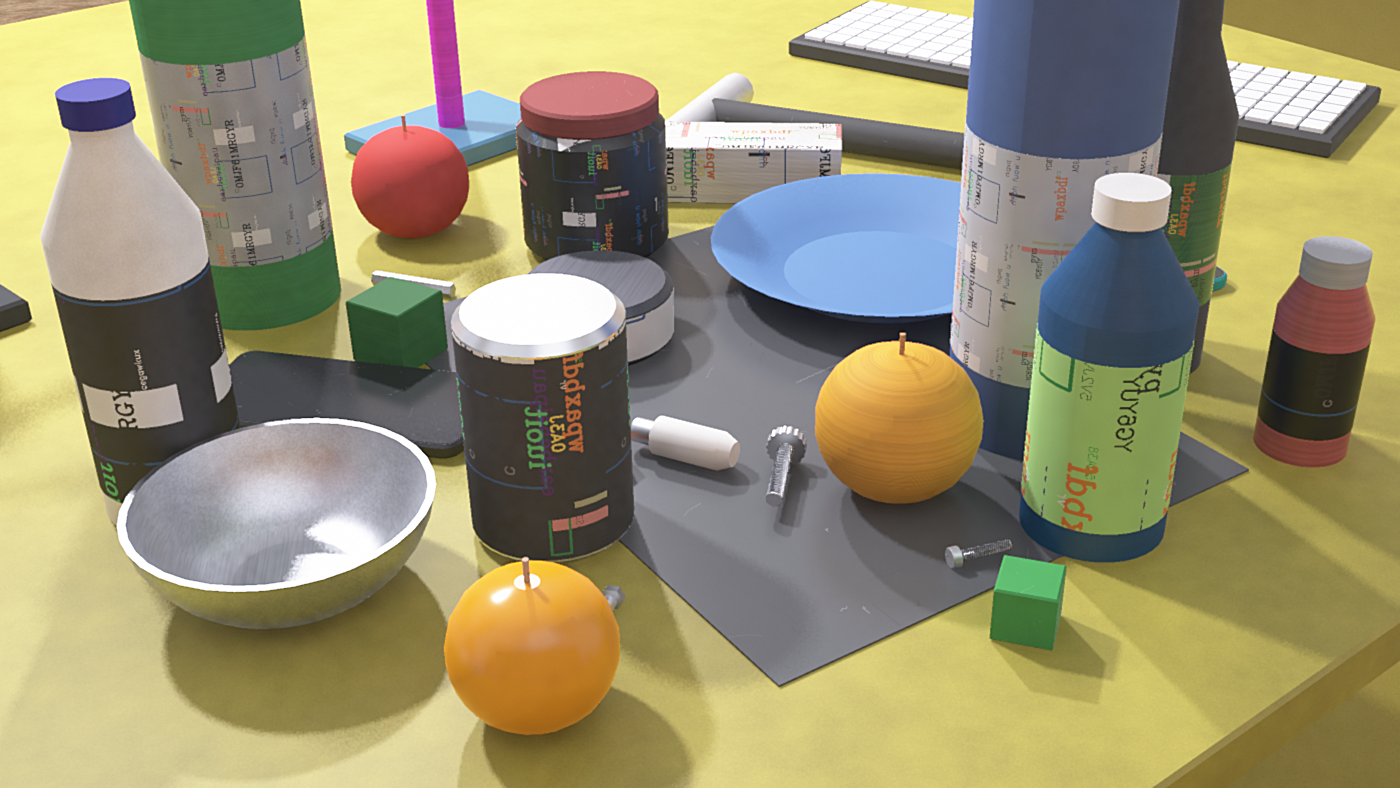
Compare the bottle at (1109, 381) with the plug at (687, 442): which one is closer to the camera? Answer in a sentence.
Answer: Of the bottle at (1109, 381) and the plug at (687, 442), the one in front from the camera's view is the bottle.
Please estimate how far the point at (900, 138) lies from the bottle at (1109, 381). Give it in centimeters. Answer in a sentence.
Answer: The estimated distance from the bottle at (1109, 381) to the point at (900, 138) is 47 cm.
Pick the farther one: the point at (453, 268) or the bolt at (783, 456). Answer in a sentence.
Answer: Comparing the point at (453, 268) with the bolt at (783, 456), the object at greater depth is the point at (453, 268).
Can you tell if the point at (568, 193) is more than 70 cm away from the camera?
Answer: Yep
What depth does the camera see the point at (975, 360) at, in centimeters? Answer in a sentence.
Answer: The point at (975, 360) appears at a camera distance of 77 cm.
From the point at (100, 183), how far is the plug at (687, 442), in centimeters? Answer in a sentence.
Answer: The distance from the point at (100, 183) to the plug at (687, 442) is 28 cm.
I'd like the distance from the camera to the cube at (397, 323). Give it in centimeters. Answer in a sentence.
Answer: The z-distance from the camera to the cube at (397, 323) is 84 cm.
